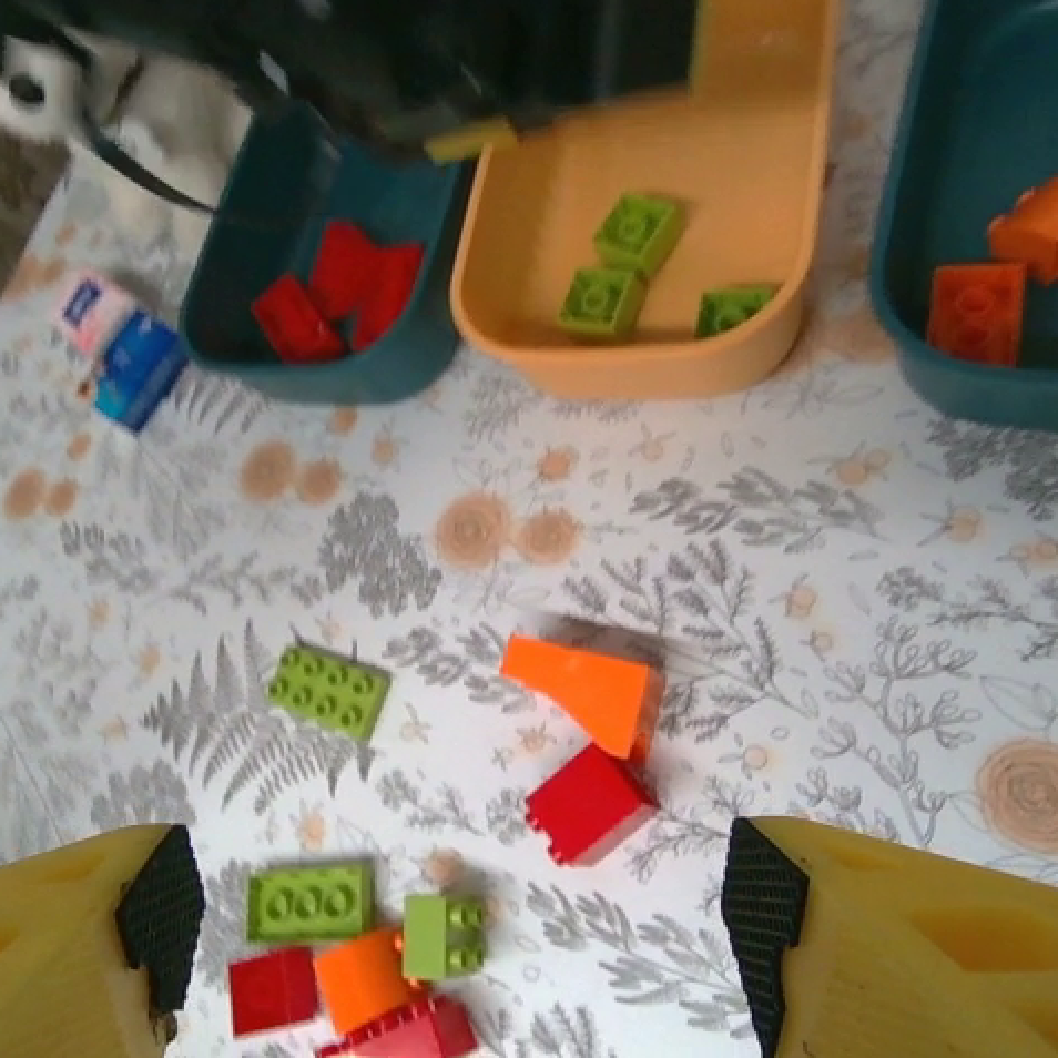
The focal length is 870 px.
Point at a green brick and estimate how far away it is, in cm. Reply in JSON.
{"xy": [327, 693], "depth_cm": 43.6}
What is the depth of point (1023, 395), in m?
0.30
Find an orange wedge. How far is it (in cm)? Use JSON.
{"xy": [584, 688], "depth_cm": 35.7}
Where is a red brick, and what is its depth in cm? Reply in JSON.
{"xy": [588, 806], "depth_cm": 34.0}
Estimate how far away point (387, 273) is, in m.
0.50
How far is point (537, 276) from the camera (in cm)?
47.0
